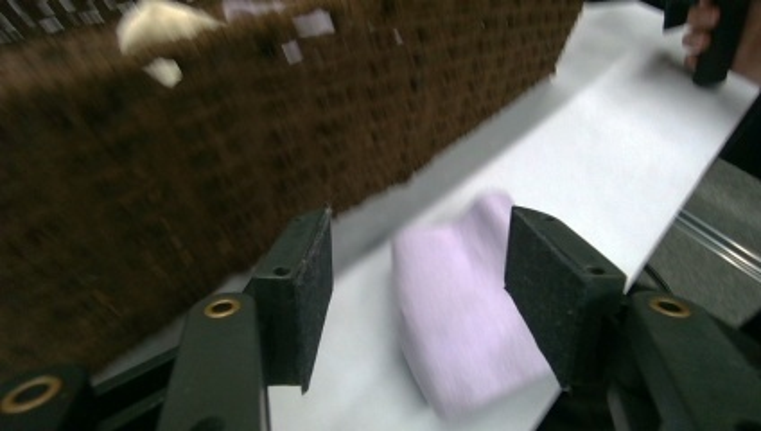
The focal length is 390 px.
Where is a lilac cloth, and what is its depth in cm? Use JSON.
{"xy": [474, 356], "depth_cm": 15.7}
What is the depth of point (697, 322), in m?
0.06
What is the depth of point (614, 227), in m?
0.23
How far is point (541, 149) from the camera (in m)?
0.27
